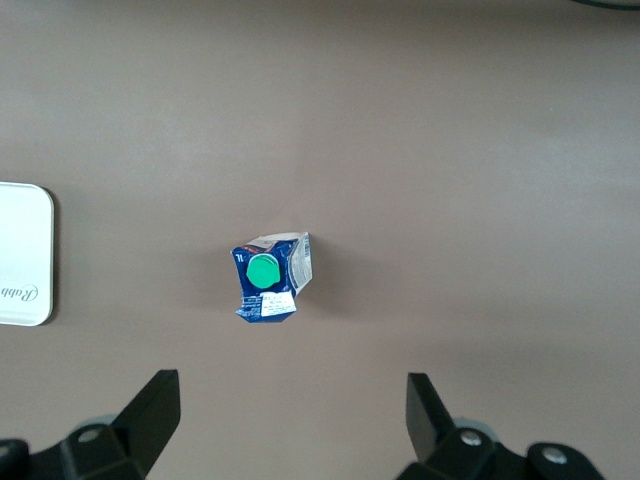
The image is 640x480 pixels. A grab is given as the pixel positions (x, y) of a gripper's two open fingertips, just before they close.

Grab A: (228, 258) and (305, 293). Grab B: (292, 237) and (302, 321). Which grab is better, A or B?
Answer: A

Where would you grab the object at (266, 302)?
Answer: [[235, 285], [303, 277]]

